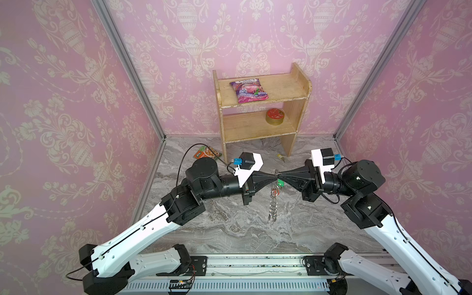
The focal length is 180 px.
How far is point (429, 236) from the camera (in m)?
0.661
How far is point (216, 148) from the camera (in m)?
1.164
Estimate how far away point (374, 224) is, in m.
0.428
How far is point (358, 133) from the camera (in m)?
1.066
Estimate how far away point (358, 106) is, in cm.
105.2
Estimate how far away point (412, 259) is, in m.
0.399
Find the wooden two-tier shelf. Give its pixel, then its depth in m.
(275, 106), 1.091 m
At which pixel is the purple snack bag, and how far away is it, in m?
(250, 90), 0.772 m
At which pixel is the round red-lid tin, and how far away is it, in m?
(275, 117), 0.980 m
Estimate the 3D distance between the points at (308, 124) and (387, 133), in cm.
43.8
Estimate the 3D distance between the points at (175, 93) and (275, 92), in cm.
57.3
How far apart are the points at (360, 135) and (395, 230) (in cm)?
75.8
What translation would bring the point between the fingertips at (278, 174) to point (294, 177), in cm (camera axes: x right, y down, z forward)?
3.8, 0.4, -1.7
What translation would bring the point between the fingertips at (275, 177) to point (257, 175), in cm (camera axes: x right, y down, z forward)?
-5.4, -1.0, -2.4
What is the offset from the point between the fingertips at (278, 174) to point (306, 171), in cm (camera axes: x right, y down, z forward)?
6.8, -1.1, -1.9
